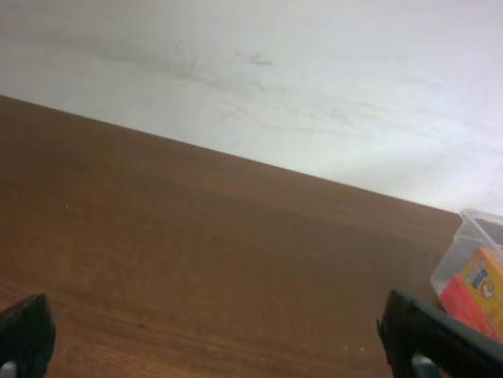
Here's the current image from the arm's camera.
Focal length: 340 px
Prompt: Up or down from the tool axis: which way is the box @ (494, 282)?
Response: down

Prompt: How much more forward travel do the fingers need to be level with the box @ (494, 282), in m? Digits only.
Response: 0.184

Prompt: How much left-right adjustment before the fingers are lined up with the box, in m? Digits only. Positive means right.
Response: +0.266

